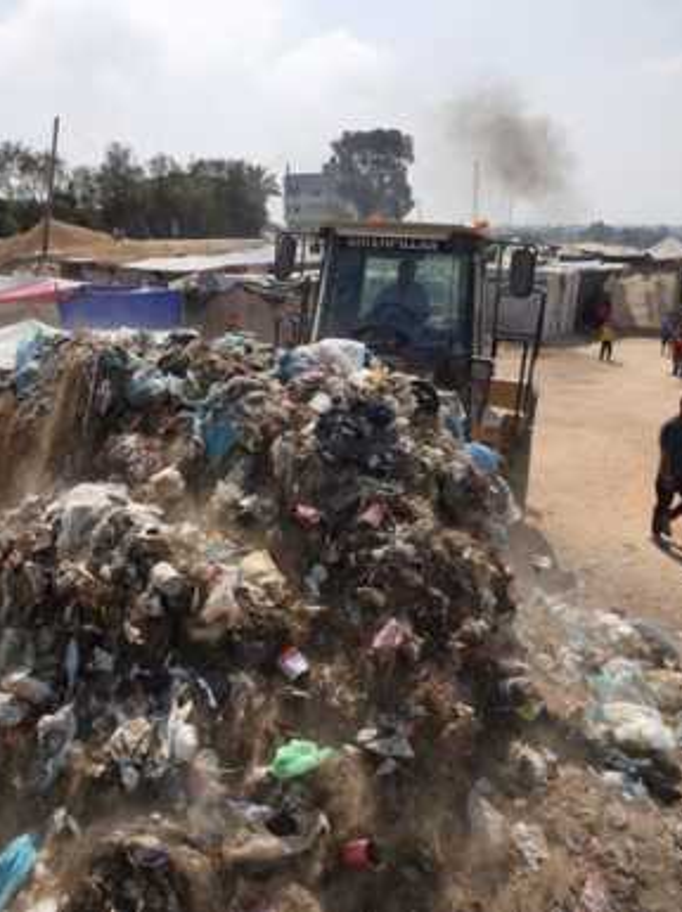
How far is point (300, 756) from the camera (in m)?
3.436
